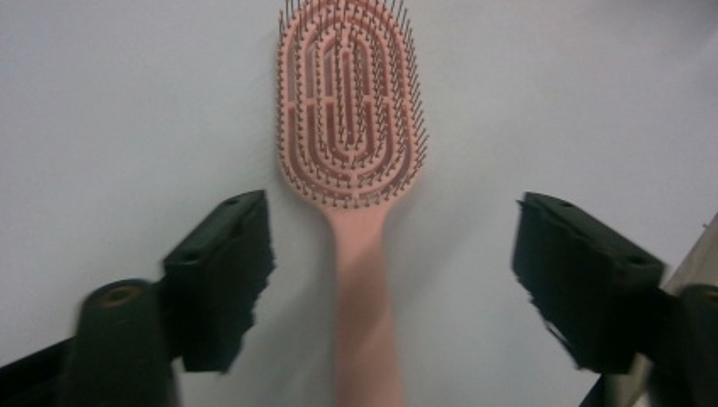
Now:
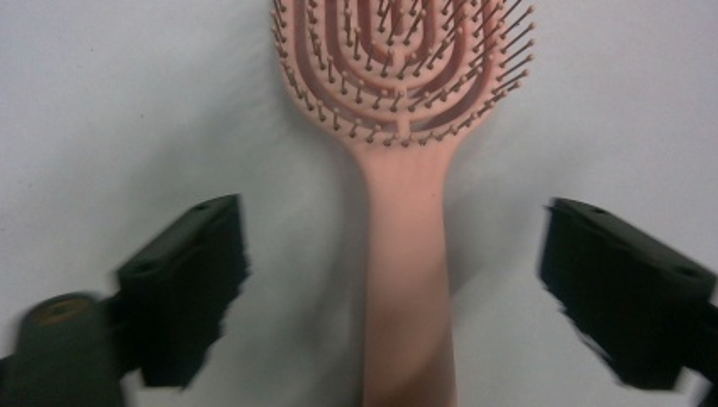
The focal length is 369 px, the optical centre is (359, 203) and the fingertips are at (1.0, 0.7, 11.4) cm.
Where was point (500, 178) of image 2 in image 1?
[425, 231]
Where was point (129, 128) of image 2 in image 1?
[178, 205]
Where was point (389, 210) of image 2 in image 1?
[348, 247]
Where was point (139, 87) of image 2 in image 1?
[186, 179]
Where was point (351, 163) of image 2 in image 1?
[324, 222]
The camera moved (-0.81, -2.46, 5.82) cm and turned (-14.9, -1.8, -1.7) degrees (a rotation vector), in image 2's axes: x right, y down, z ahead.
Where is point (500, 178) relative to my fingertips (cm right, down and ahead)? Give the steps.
In image 1: (425, 231)
Lens distortion: small
Corrected for the turn = (425, 231) rotated by (14.9, 1.8, 1.7) degrees = (439, 136)
Shift in x = 439 − 500 = -61 px
Pixels from centre = 439 − 359 = 80 px
Depth = (focal length × move right − pixels from centre × move ahead) ÷ shift = (369 × (-0.81) − 80 × 5.82) ÷ (-61) = (-298.89 − 465.6) ÷ (-61) = -764.49 ÷ (-61) = 12.5 cm
Right of the camera = (x − centre x) × depth ÷ focal length = (500 − 359) × 12.5 ÷ 369 = 4.8 cm
Down from the camera = (y − centre y) × depth ÷ focal length = (178 − 203) × 12.5 ÷ 369 = -0.8 cm
Offset = (right, down, depth) − fingertips = (4.8, -0.8, 12.5) − (1.0, 0.7, 11.4) = (3.8, -1.5, 1.1) cm
Would closing now pinch that exact spot? no
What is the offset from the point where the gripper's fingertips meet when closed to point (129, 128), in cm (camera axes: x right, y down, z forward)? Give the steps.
In image 1: (178, 205)
Lens distortion: small
Corrected for the turn = (178, 205) rotated by (14.9, 1.8, 1.7) degrees = (188, 102)
Shift in x = 188 − 129 = 59 px
Pixels from centre = 188 − 359 = -171 px
Depth = (focal length × move right − pixels from centre × move ahead) ÷ shift = (369 × (-0.81) − (-171) × 5.82) ÷ 59 = (-298.89 − (-995.22)) ÷ 59 = 696.33 ÷ 59 = 11.8 cm
Right of the camera = (x − centre x) × depth ÷ focal length = (129 − 359) × 11.8 ÷ 369 = -7.4 cm
Down from the camera = (y − centre y) × depth ÷ focal length = (128 − 203) × 11.8 ÷ 369 = -2.4 cm
Offset = (right, down, depth) − fingertips = (-7.4, -2.4, 11.8) − (1.0, 0.7, 11.4) = (-8.4, -3.1, 0.4) cm
Would closing now pinch that exact spot? no
